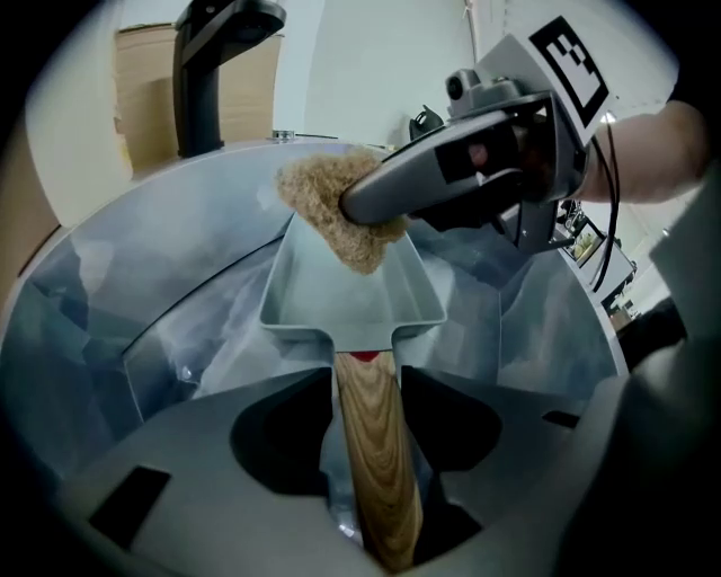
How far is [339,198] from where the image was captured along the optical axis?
0.095 metres

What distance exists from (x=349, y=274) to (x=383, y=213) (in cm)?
12.3

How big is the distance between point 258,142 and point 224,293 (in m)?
0.192

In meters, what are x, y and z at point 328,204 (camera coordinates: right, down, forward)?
(-0.021, -0.047, 0.092)

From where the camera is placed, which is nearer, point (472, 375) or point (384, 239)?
point (384, 239)

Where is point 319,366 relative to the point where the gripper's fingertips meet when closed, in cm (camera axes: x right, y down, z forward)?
(-4.6, 1.5, 2.4)

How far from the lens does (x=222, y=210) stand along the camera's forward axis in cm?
14.1

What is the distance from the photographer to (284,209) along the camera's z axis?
21.7 cm

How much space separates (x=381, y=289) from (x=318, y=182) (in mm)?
139

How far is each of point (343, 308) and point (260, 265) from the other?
0.414 feet

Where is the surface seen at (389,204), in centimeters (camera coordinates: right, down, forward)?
(1.4, -4.5, 8.8)

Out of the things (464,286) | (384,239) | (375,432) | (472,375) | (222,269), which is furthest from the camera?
(464,286)

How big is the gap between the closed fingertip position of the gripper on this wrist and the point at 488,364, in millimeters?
137

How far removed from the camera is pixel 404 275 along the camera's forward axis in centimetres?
21.7

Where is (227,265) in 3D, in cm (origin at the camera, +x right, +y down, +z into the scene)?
(-17.4, -2.6, 18.1)

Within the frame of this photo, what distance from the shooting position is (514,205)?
0.087 meters

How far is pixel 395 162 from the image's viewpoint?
2.92 inches

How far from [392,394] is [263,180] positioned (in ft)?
0.792

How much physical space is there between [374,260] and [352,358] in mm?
69

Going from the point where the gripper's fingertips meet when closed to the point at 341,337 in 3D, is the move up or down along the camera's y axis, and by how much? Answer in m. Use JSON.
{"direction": "up", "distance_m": 0.019}

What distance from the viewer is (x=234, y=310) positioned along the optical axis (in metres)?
0.153

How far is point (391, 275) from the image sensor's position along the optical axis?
218mm

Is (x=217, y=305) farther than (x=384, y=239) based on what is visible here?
Yes

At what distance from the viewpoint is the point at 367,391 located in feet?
0.276

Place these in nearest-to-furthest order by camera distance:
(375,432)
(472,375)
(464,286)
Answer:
(375,432)
(472,375)
(464,286)

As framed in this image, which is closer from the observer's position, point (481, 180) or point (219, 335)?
point (481, 180)

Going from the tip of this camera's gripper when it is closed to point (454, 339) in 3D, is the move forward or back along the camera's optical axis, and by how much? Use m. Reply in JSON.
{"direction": "forward", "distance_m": 0.058}
